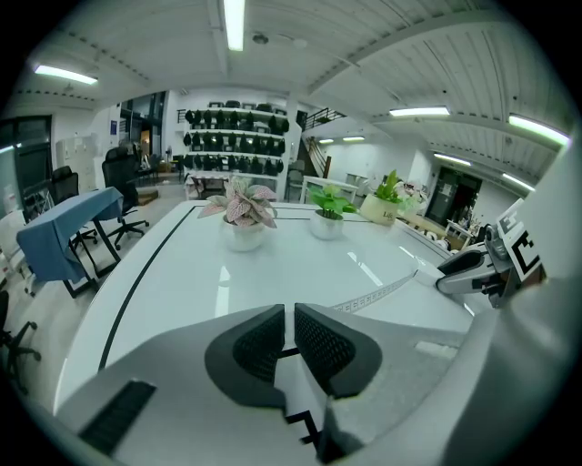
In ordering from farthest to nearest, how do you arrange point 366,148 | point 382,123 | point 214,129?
point 366,148 → point 382,123 → point 214,129

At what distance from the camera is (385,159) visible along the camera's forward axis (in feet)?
12.44

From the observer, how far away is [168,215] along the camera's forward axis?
0.24 m

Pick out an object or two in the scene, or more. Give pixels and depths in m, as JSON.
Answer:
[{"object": "tape", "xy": [382, 291], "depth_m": 0.156}]

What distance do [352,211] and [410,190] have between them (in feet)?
1.02

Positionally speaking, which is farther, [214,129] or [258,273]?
[214,129]

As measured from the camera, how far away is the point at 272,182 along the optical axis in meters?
3.48

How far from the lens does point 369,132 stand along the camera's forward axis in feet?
12.55

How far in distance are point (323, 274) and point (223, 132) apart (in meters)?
3.03

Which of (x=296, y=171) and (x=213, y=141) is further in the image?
(x=296, y=171)

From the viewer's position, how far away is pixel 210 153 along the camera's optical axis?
7.194 feet

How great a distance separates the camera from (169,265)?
5.39 inches

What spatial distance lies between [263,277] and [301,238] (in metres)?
0.12

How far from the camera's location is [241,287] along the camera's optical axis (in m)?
0.14

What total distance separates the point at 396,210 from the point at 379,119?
4556 mm

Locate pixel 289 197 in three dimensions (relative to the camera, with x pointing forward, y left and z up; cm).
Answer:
(376.8, -0.7, 104.8)

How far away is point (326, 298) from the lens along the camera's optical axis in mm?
138

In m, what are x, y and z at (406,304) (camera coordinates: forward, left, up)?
(0.137, -0.153, -0.091)
